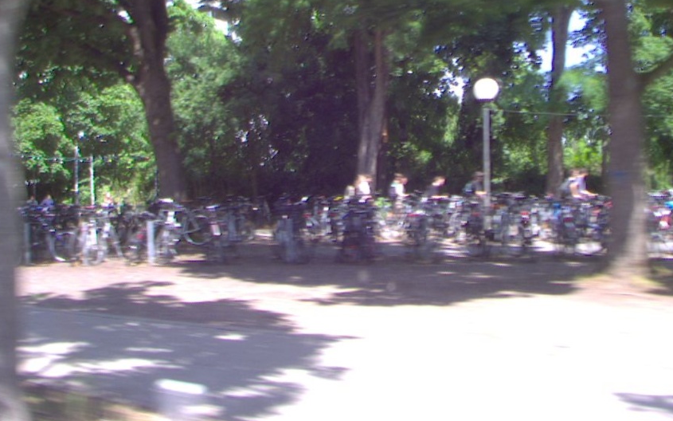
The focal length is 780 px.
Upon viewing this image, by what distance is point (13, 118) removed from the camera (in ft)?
14.0

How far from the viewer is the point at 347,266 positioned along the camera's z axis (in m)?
13.3

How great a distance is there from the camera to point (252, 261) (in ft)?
48.4

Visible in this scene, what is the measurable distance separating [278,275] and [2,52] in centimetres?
792

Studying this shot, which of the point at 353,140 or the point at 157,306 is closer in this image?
the point at 157,306

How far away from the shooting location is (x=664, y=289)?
357 inches

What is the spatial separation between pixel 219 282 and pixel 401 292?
281cm

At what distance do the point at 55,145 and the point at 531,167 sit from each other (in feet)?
69.0

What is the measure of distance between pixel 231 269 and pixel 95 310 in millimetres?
3780

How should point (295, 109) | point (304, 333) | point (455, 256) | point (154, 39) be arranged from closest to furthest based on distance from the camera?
point (304, 333) < point (455, 256) < point (154, 39) < point (295, 109)

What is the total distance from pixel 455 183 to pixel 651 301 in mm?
25595

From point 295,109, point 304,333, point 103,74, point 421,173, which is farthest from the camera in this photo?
point 421,173

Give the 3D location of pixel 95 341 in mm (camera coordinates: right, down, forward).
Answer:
(-2266, 1186, 7383)

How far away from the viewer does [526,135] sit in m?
37.6

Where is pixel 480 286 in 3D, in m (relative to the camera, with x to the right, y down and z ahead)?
(1.85, 0.95, 10.10)

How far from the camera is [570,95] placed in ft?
89.1

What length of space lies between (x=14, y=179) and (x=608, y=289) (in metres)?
7.08

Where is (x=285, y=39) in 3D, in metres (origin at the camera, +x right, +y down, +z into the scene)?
(-1.75, -5.60, 26.64)

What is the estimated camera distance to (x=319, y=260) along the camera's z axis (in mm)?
14629

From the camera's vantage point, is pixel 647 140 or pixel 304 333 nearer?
pixel 304 333

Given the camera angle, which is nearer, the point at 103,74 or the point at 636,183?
the point at 636,183

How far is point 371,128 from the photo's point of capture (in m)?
25.8

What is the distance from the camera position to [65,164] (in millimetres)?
35729
